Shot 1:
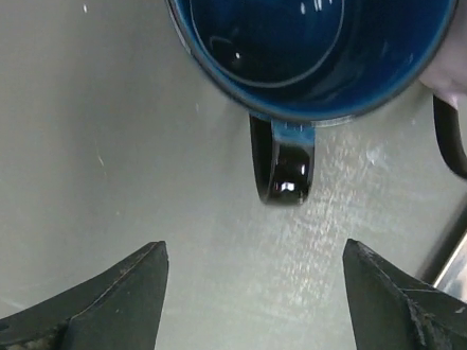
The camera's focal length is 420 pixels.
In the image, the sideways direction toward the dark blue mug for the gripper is right.
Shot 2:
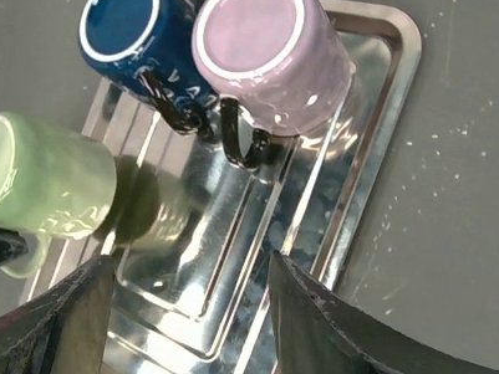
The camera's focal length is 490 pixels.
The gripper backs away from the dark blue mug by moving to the right.
